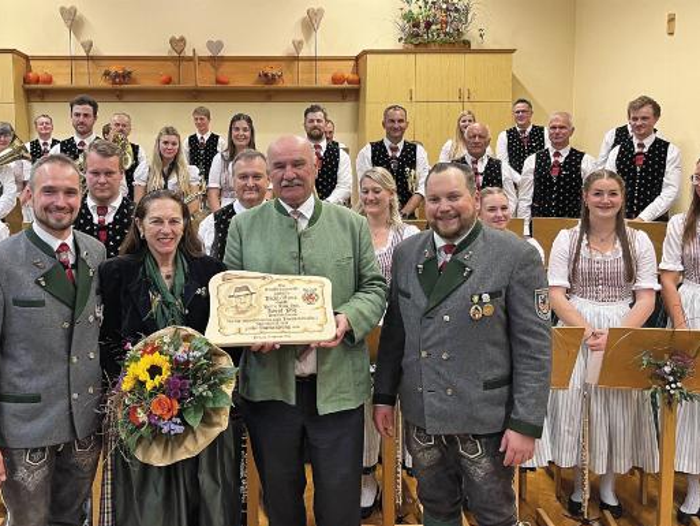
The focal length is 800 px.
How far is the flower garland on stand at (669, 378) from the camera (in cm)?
374.6
